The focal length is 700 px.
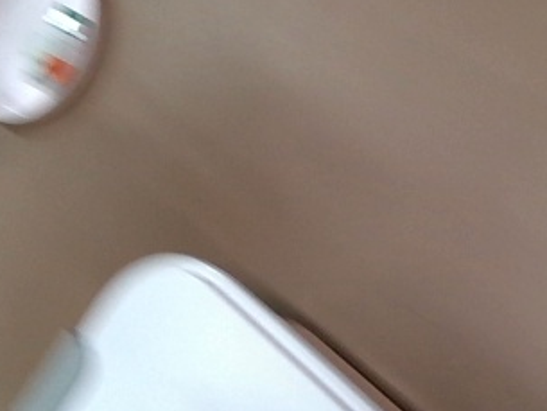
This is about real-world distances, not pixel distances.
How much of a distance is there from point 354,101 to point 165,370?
26.9 cm

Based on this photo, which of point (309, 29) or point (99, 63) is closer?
point (309, 29)

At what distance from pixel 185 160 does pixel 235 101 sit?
7.0 centimetres

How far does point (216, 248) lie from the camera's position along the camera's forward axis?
59.8 centimetres

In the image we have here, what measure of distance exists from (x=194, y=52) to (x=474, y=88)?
0.903 feet

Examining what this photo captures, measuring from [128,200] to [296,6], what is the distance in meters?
0.23

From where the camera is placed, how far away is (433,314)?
1.579 ft

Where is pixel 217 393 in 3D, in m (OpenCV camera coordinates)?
(-0.030, 0.103, 0.379)

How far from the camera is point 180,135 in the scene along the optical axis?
649 millimetres

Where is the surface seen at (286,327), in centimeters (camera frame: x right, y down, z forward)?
(0.7, 6.7, 38.0)

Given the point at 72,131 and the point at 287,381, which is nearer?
the point at 287,381

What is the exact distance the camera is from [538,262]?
17.70 inches

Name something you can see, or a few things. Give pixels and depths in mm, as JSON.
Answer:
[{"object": "pink plate", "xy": [31, 27], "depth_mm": 786}, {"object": "box lid", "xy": [146, 359], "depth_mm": 409}]

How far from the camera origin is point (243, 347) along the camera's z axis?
0.38 m

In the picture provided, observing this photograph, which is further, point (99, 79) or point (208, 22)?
point (99, 79)

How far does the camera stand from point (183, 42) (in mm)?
675

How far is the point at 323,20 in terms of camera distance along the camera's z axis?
0.59 m

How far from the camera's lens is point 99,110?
0.71 meters
